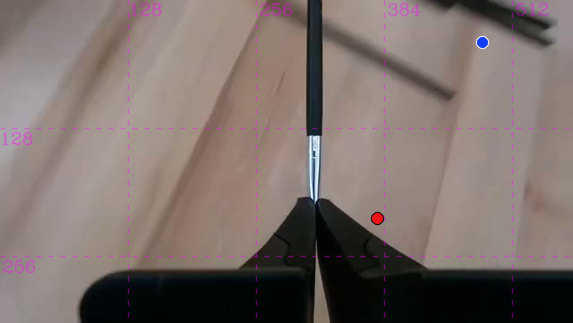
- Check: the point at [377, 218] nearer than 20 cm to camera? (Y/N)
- Y
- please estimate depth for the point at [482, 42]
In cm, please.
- The z-distance from the camera to the point at [482, 42] is 19.6 cm.
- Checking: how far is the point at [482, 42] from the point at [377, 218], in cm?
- The distance separating the point at [482, 42] and the point at [377, 218] is roughly 14.6 cm.
